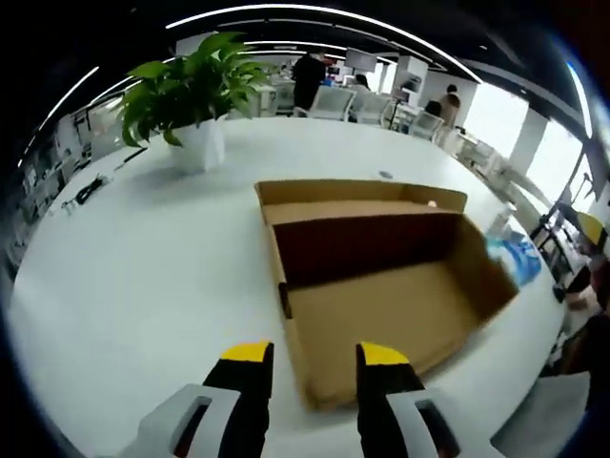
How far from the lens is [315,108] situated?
1.732 metres

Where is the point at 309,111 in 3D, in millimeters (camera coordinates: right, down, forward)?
(-61, -1431, 1771)

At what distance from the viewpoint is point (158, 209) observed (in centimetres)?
30.2

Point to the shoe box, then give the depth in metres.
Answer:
(381,286), 0.252 metres

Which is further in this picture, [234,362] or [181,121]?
[181,121]

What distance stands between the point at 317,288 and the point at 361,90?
267.7 centimetres

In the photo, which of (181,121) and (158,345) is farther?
(181,121)

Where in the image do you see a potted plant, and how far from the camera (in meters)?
(192, 100), 0.252 meters

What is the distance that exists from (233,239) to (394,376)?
0.881ft

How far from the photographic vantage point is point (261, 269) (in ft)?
0.829

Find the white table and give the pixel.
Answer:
(133, 276)

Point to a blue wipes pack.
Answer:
[520,260]

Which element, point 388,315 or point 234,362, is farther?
point 388,315

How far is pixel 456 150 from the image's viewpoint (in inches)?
132.62

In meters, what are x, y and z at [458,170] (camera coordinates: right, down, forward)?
(0.678, -0.362, 0.720)

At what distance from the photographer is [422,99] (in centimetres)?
388.5

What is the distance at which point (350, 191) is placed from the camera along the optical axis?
13.90 inches

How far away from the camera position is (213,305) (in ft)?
0.684

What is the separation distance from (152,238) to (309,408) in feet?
1.100

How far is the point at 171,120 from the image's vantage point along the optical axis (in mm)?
259

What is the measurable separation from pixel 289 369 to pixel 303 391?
28 mm
